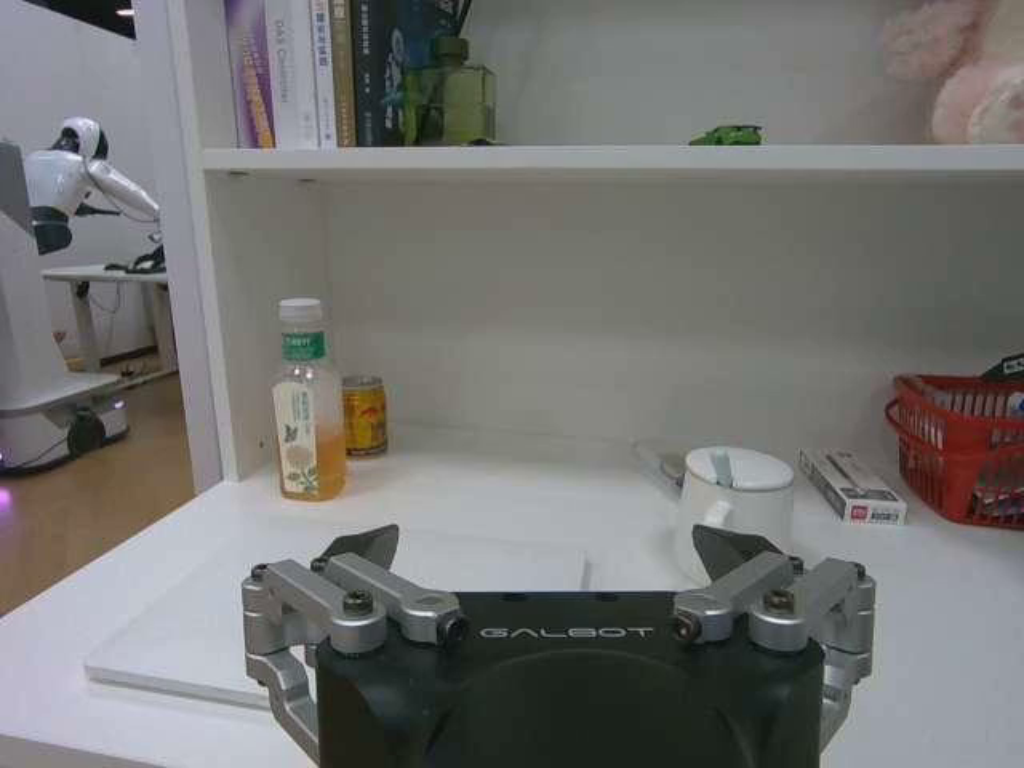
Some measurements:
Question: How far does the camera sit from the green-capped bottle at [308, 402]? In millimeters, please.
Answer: 617 millimeters from the camera.

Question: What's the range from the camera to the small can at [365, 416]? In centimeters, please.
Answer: It's about 74.3 centimeters away.

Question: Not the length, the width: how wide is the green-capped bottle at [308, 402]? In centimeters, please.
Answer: Looks like 6.8 centimeters.

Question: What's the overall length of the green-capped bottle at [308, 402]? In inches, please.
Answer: Roughly 8.1 inches at its longest.

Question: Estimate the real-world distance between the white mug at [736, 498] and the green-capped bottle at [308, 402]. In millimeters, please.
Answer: Roughly 402 millimeters.

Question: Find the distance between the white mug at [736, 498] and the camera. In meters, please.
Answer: Looks like 0.476 meters.

